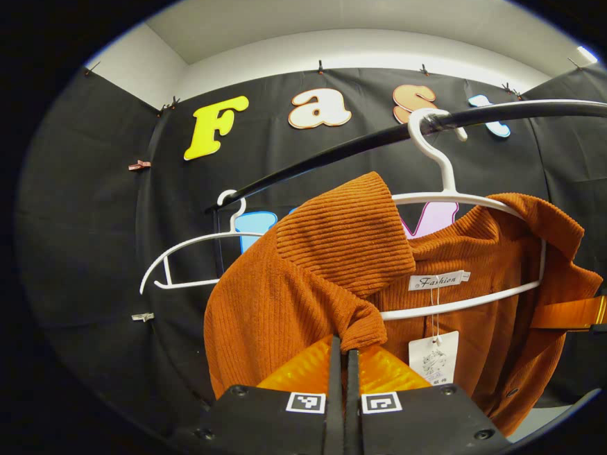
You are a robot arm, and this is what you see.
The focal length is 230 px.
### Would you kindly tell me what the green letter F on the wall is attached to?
The F is yellow, on black fabric.

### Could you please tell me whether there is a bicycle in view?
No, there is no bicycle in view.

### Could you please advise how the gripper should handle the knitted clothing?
Please hold it gently by a thick fold and move it slowly so the knit doesn't stretch or snag.

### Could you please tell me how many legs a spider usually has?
A spider usually has eight legs.

### For this image, determine the depth of the rust-orange ribbed sweater seen at (310, 278).
133 mm

